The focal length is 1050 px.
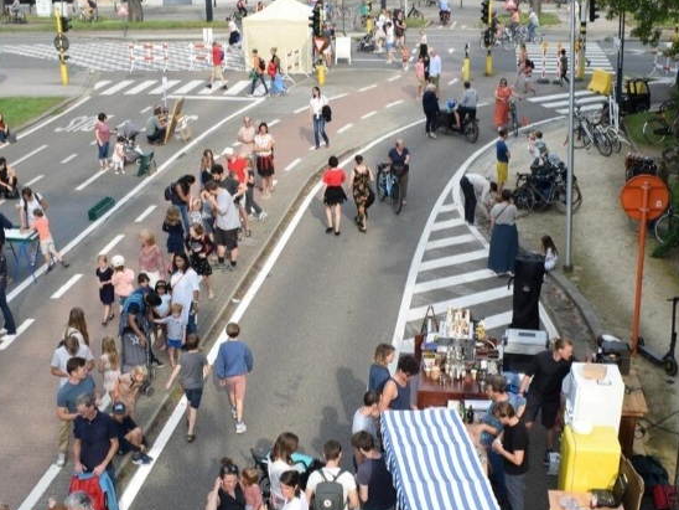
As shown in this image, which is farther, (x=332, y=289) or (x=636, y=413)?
(x=332, y=289)

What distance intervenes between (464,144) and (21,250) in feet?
48.1

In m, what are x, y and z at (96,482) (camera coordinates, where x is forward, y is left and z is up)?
(11.38, 2.62, -2.45)

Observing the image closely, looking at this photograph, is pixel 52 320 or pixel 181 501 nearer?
pixel 181 501

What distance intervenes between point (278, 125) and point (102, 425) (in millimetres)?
23096

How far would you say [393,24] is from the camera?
50817 millimetres

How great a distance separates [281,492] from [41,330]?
9163mm

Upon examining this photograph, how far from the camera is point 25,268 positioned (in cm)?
2136

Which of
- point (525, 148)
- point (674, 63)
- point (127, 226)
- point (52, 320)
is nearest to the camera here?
point (52, 320)

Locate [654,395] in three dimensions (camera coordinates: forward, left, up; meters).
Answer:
(15.75, -4.75, -2.11)

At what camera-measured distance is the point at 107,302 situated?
1745 centimetres

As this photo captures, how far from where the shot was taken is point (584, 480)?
12.1 metres

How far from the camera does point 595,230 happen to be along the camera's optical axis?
2374 cm

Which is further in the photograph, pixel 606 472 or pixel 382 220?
pixel 382 220

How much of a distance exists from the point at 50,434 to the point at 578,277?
35.6 feet

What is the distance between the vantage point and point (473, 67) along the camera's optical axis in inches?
1798

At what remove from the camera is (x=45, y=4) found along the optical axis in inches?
2884

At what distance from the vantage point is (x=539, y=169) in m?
24.9

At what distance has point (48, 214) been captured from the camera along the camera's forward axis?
25.3 m

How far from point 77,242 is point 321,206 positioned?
5.85m

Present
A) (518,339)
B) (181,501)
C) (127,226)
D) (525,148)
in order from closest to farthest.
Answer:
(181,501) < (518,339) < (127,226) < (525,148)

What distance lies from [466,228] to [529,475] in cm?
1096

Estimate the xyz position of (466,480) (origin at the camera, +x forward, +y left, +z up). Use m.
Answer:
(10.10, -1.23, -2.17)
